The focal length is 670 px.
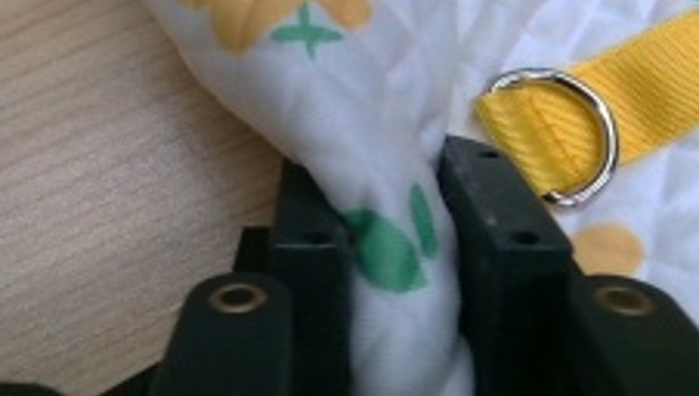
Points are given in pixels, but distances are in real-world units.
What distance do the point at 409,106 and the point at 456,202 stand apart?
0.014 m

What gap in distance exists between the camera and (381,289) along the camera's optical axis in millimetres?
76

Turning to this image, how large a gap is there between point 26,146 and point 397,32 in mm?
65

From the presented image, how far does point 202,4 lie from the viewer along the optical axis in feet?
0.262

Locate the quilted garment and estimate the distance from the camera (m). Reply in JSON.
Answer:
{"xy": [351, 63], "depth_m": 0.079}

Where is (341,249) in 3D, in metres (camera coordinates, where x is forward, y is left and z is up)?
(0.072, 0.001, -0.005)

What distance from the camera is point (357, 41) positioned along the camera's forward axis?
0.081 m

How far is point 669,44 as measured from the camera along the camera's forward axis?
11.7cm

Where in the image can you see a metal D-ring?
(570, 131)

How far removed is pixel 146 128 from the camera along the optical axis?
11.4 cm

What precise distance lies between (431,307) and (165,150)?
58 millimetres

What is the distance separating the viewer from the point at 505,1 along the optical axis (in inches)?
4.64

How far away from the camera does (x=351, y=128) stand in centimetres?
7.8

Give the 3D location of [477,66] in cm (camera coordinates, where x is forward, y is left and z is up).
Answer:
(11.4, -2.2, 2.3)

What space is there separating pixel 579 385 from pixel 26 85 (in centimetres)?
9.7

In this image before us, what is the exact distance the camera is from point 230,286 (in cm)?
7.0

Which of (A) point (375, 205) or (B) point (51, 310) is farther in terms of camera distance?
(B) point (51, 310)

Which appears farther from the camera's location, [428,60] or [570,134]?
[570,134]

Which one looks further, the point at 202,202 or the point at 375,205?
the point at 202,202
